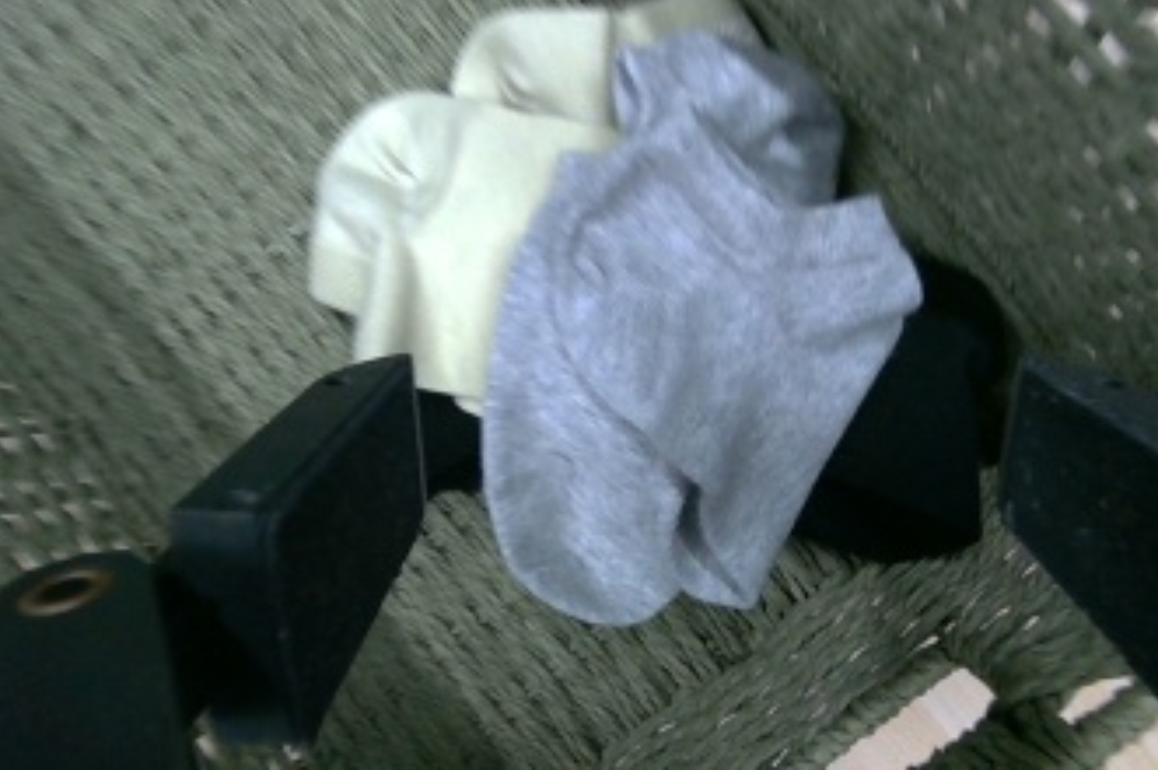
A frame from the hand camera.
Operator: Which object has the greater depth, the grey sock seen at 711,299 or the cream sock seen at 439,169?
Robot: The cream sock.
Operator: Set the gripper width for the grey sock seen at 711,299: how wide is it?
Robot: Roughly 88 mm.
